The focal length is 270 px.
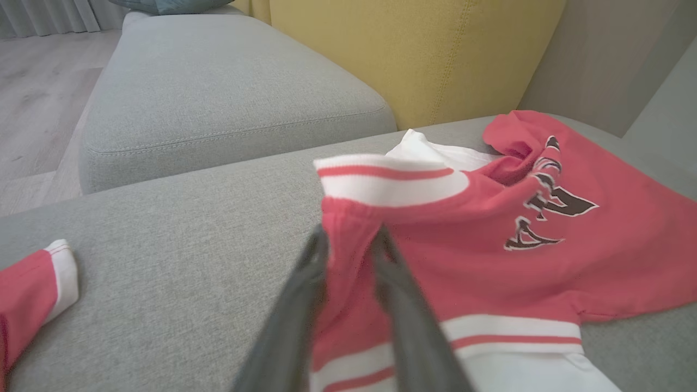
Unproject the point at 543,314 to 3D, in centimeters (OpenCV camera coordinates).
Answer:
(11.2, 6.2, 14.9)

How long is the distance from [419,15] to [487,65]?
16.0cm

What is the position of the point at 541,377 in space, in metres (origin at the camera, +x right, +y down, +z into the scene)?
(0.099, 0.087, 0.131)

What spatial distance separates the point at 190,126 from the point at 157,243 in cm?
27.3

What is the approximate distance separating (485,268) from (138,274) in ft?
0.703

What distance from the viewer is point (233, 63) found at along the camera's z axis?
545 mm

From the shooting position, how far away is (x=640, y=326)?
163mm

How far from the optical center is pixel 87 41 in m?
2.055

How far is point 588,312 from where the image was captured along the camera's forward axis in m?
0.156

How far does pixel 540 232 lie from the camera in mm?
197

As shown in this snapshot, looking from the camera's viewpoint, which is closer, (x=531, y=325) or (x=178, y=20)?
(x=531, y=325)

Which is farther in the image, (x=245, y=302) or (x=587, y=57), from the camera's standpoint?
(x=587, y=57)

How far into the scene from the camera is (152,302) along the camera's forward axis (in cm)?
15.2

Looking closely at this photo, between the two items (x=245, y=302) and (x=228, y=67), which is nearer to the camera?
(x=245, y=302)

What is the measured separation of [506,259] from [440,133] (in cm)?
25.7

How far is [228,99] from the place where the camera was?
1.439 ft

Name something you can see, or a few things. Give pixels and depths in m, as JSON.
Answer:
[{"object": "garment", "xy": [490, 271], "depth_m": 0.152}]

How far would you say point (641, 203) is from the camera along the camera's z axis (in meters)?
0.227
